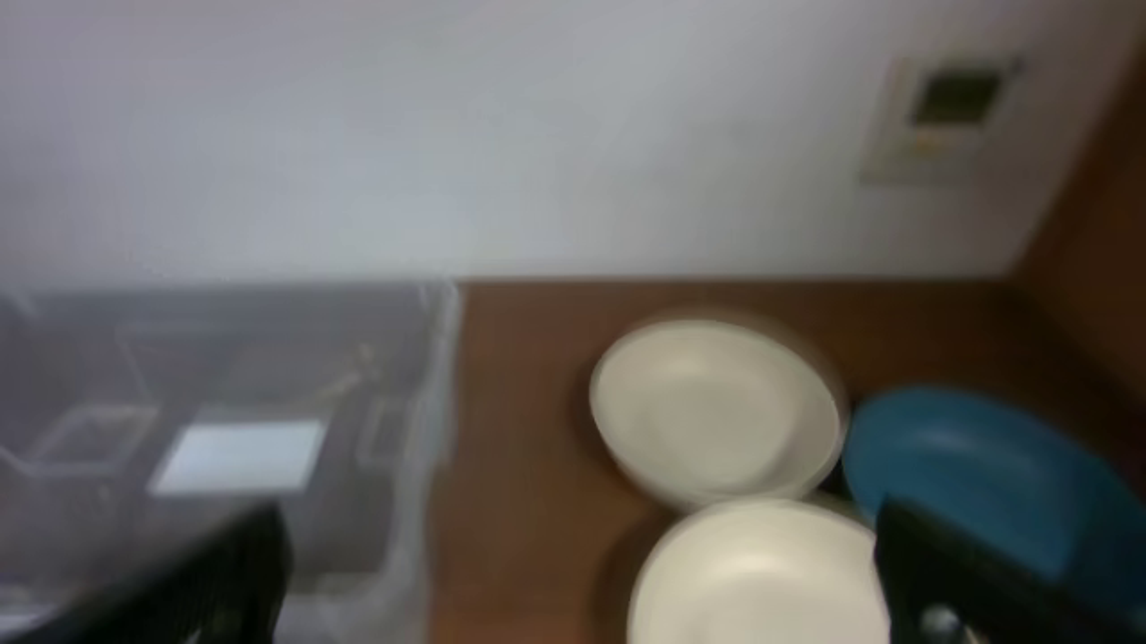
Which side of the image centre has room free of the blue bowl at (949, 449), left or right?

left

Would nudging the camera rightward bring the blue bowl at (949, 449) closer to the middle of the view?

yes

